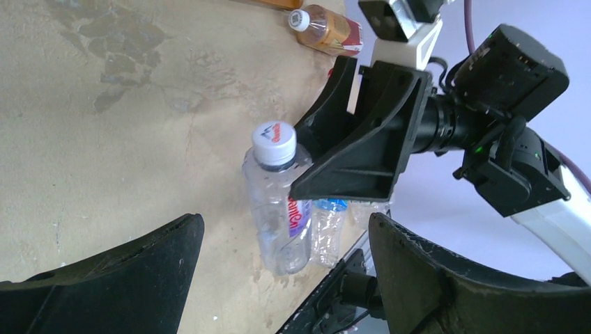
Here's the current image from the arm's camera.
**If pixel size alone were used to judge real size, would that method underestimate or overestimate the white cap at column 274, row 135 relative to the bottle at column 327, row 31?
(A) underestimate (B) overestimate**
(B)

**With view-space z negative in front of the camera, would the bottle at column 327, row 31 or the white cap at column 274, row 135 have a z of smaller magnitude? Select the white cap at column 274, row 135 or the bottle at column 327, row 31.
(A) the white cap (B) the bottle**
(A)

